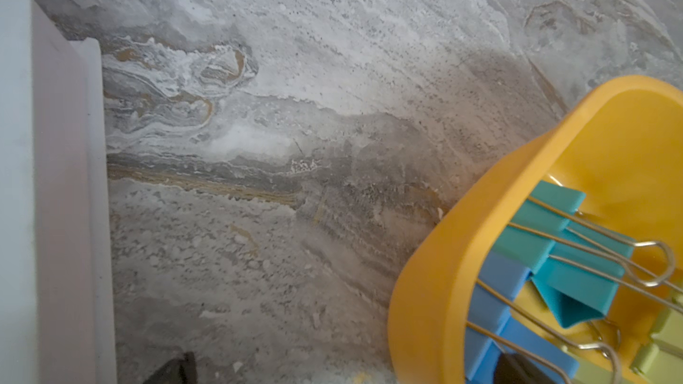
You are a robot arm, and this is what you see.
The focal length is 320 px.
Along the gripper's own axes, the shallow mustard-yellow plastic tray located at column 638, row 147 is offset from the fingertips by five inches to the right, two inches up and two inches forward.
